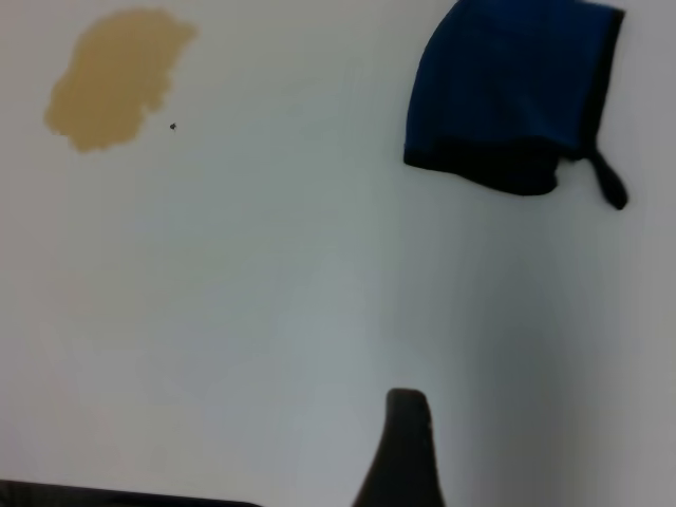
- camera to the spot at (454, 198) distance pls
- 17.0 in
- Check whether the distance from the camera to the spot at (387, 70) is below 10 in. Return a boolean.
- false
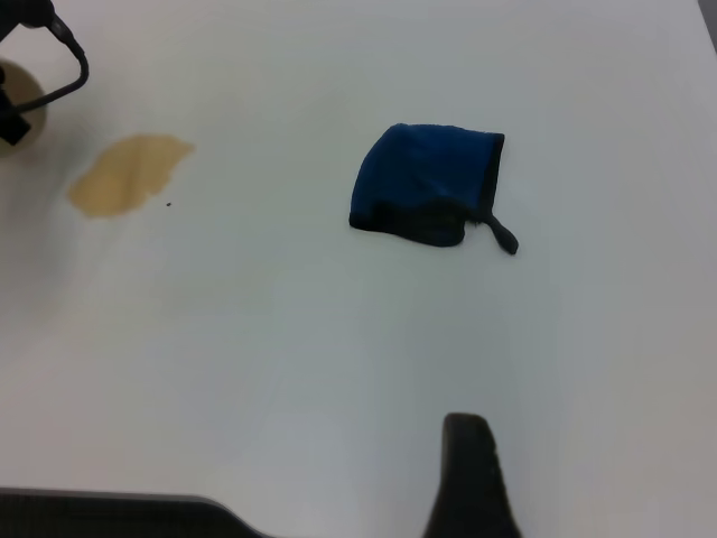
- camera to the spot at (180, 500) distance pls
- 18.1 in
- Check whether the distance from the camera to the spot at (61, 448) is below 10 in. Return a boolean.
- false
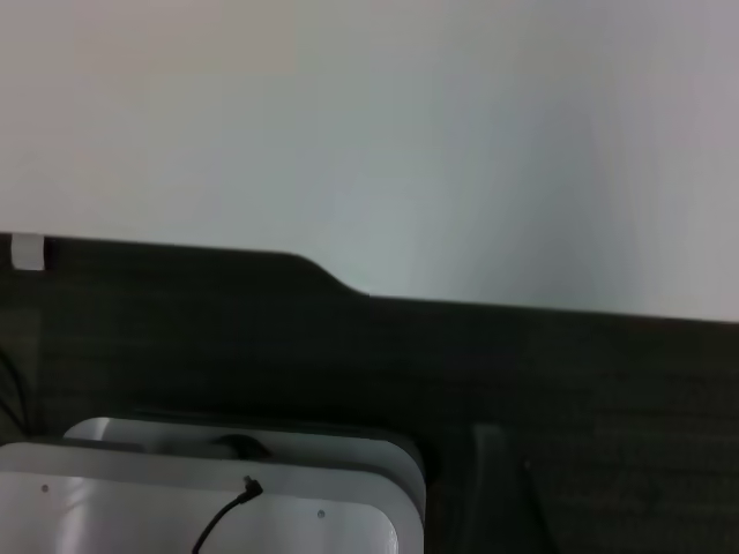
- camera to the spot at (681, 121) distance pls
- 17.8 in
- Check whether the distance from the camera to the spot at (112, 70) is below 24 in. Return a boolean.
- true
